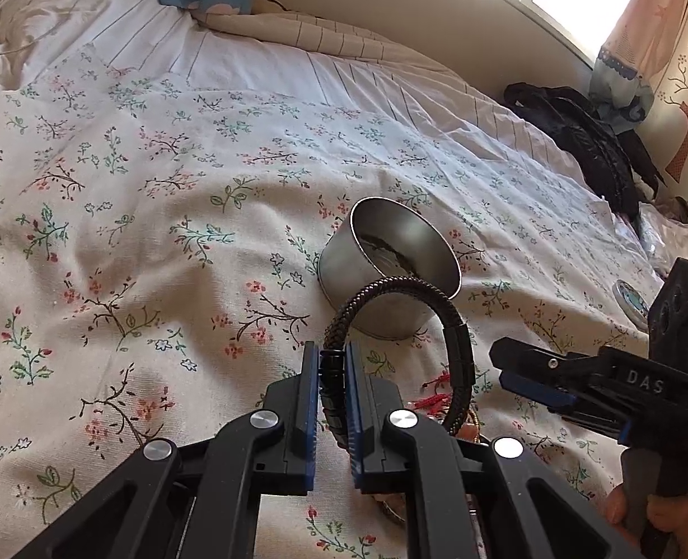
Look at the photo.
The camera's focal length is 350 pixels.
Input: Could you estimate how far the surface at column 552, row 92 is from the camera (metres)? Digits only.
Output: 0.889
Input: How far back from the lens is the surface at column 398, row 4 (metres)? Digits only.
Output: 0.800
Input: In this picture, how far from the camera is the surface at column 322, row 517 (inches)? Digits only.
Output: 5.5
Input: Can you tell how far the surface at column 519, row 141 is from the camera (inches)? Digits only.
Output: 29.3
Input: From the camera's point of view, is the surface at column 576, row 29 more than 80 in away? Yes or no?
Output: No
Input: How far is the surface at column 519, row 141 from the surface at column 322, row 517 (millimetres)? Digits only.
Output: 888
